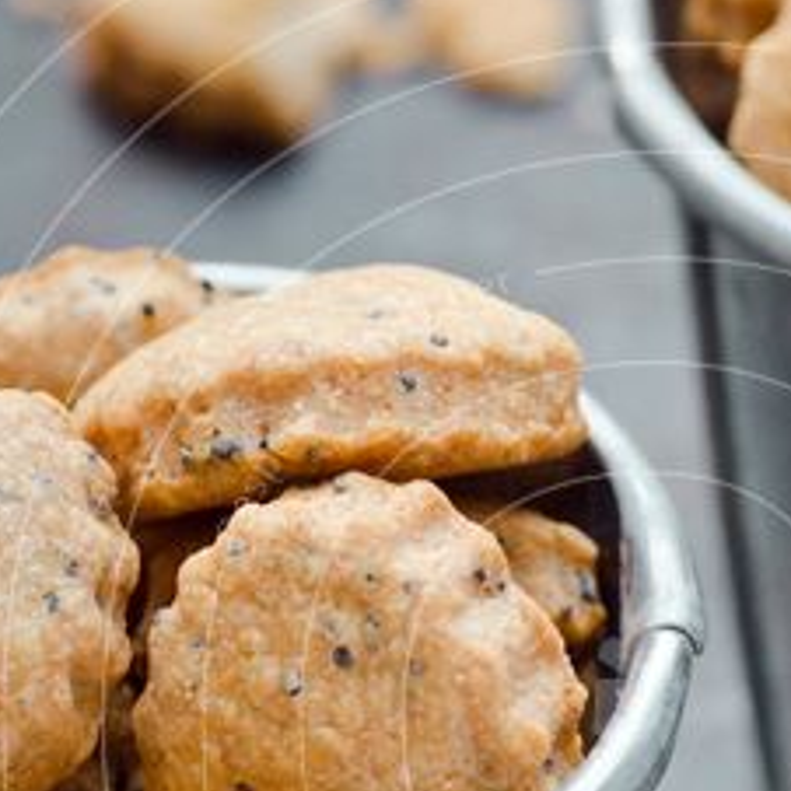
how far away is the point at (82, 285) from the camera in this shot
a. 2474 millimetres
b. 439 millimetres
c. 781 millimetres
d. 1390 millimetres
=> b. 439 millimetres
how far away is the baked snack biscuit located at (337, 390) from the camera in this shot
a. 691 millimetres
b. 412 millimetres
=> b. 412 millimetres
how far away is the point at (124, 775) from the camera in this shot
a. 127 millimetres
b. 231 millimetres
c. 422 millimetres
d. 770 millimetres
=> c. 422 millimetres
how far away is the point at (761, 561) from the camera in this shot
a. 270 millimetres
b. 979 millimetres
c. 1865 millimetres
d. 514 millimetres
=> d. 514 millimetres
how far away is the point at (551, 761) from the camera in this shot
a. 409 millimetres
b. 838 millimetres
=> a. 409 millimetres
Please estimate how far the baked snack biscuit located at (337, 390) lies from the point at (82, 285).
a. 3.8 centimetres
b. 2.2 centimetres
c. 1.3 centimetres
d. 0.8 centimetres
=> a. 3.8 centimetres
